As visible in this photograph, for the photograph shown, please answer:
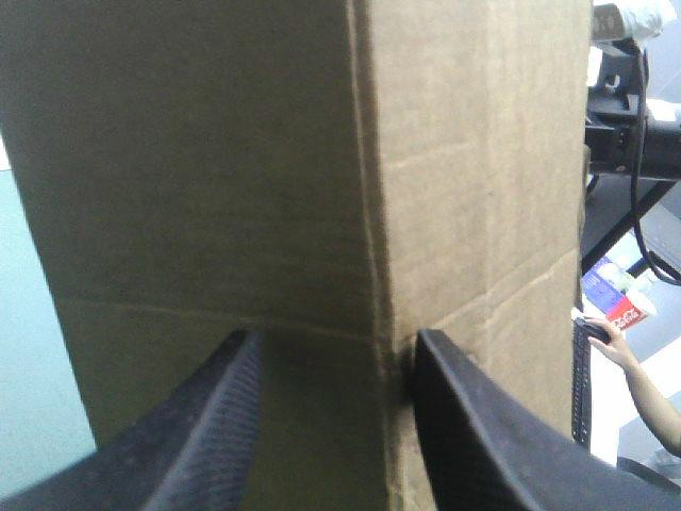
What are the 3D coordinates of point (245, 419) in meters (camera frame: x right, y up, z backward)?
(-0.018, -0.037, -0.103)

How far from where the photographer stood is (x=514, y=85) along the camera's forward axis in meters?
0.154

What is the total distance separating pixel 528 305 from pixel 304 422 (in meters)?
0.096

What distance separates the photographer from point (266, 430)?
0.136 meters

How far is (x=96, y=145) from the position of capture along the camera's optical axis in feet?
0.455

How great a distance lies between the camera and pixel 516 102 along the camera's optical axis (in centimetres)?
15.7

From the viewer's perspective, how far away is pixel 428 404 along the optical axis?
0.105 m

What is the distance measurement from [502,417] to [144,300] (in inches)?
4.01

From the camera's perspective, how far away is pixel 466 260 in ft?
0.462

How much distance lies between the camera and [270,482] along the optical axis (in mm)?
142

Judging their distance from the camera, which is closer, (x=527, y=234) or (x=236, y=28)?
(x=236, y=28)

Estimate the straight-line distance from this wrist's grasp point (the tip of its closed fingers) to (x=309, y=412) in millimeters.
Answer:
17

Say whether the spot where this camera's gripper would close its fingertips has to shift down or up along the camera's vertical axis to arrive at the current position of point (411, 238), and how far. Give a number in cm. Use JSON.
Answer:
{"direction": "up", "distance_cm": 2.9}

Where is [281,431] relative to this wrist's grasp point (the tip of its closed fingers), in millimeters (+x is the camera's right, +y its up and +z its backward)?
(-16, -20, -14)

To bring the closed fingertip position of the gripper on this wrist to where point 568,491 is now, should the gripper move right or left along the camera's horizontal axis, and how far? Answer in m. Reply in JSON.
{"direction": "right", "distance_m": 0.025}

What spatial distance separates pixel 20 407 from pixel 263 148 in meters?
0.450

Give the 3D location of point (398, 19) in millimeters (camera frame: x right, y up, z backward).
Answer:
(12, 41, -103)

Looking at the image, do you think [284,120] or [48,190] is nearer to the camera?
[284,120]

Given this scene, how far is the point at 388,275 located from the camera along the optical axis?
0.109 m

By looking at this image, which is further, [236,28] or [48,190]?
[48,190]

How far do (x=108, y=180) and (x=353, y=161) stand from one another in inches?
2.90

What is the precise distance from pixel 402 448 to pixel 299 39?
9.1 centimetres

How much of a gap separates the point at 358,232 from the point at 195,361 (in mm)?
65

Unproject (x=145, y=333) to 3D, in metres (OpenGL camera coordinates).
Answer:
(-0.054, -0.030, -0.149)

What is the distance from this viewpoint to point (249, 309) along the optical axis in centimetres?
12.7
